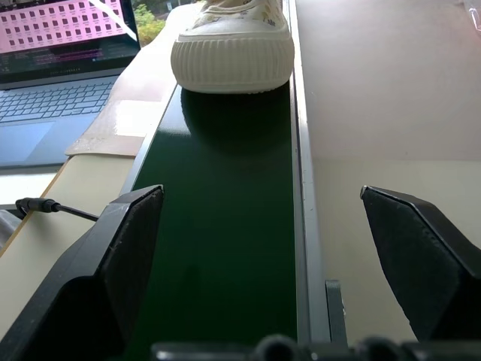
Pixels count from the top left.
Question: Can you estimate how long the ribbed sole is (cm)?
Answer: 7.5 cm

Question: To grasp the ribbed sole, what opening width is needed (cm)?
Answer: 3.1 cm

